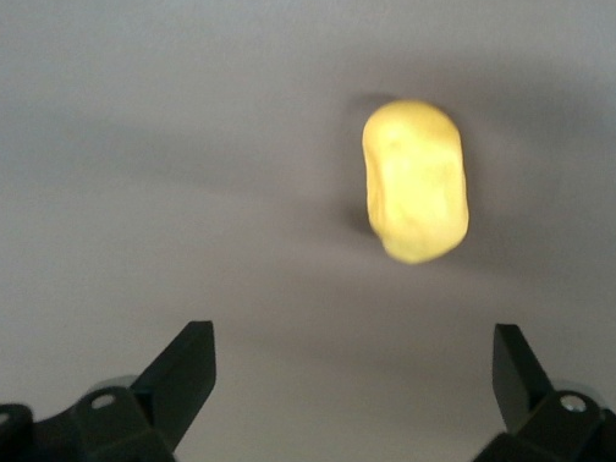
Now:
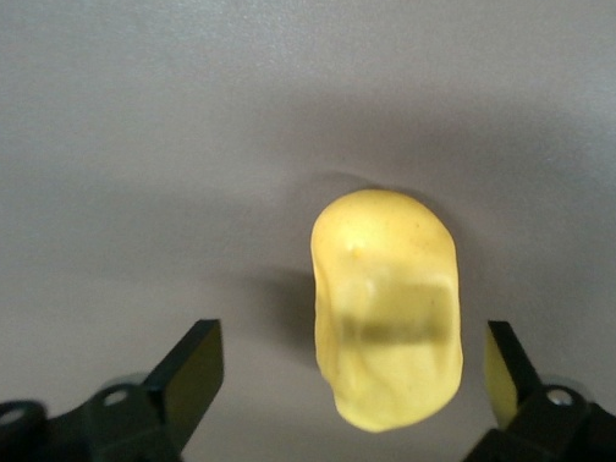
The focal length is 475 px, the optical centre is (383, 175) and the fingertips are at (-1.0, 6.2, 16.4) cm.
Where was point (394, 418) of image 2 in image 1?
[423, 252]
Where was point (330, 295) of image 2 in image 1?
[378, 170]
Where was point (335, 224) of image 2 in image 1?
[381, 123]
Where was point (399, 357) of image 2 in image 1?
[426, 209]
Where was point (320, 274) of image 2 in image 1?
[370, 157]
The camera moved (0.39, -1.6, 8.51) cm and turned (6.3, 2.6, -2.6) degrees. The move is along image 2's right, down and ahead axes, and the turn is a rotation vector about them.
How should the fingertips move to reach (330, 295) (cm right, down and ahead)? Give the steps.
Match in image 1: (378, 170)
Lens distortion: small
With the camera's turn undone = (378, 170) rotated by (-6.3, -2.6, 2.6) degrees = (355, 222)
Shift in y = 222 - 295 = -73 px
Pixels from centre = 222 - 175 = 47 px
Depth = (focal length * move down - pixels from centre * move ahead) / shift = (475 * (-1.6) - 47 * 8.51) / (-73) = (-760 - 399.97) / (-73) = -1159.97 / (-73) = 15.9 cm
Right of the camera = (x - centre x) * depth / focal length = (330 - 383) * 15.9 / 475 = -1.8 cm
Down from the camera = (y - centre y) * depth / focal length = (295 - 175) * 15.9 / 475 = 4.0 cm
Offset = (right, down, depth) - fingertips = (-1.8, 4.0, 15.9) - (-1.0, 6.2, 16.4) = (-0.8, -2.2, -0.5) cm
Between the fingers? no
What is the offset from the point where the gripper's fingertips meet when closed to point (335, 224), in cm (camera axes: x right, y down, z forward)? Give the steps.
Match in image 1: (381, 123)
Lens distortion: small
With the camera's turn undone = (381, 123) rotated by (-6.3, -2.6, 2.6) degrees = (361, 175)
Shift in y = 175 - 224 = -49 px
Pixels from centre = 175 - 175 = 0 px
Depth = (focal length * move down - pixels from centre * move ahead) / shift = (475 * (-1.6) - 0 * 8.51) / (-49) = (-760 - 0) / (-49) = -760 / (-49) = 15.5 cm
Right of the camera = (x - centre x) * depth / focal length = (335 - 383) * 15.5 / 475 = -1.6 cm
Down from the camera = (y - centre y) * depth / focal length = (224 - 175) * 15.5 / 475 = 1.6 cm
Offset = (right, down, depth) - fingertips = (-1.6, 1.6, 15.5) - (-1.0, 6.2, 16.4) = (-0.6, -4.6, -0.9) cm
Between the fingers? no
